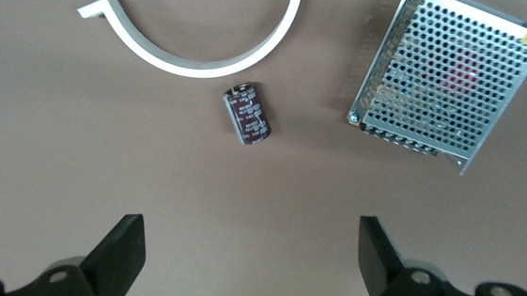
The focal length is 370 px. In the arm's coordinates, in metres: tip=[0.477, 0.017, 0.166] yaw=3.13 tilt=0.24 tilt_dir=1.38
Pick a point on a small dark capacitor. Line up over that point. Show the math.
Small dark capacitor: at (249, 115)
Where the gripper would land: (270, 104)
Gap right in the image ≈ -0.017 m
Gap up in the image ≈ -0.001 m
Image right, in the arm's axes = (cos(yaw), sin(yaw)) = (cos(3.13), sin(3.13)) = (-1.000, 0.012)
Image up, in the arm's axes = (-sin(yaw), cos(yaw)) = (-0.012, -1.000)
Move = gap right * image right + gap up * image up = -0.017 * (-1.000, 0.012) + (-0.001) * (-0.012, -1.000) = (0.017, 0.001) m
Goal = tip + move = (0.477, 0.017) + (0.017, 0.001) = (0.494, 0.018) m
Distance to move = sqrt(0.017^2 + 0.001^2) = 0.017 m
Lined up before moving (within 0.02 m)? 0.017 < 0.02, so yes
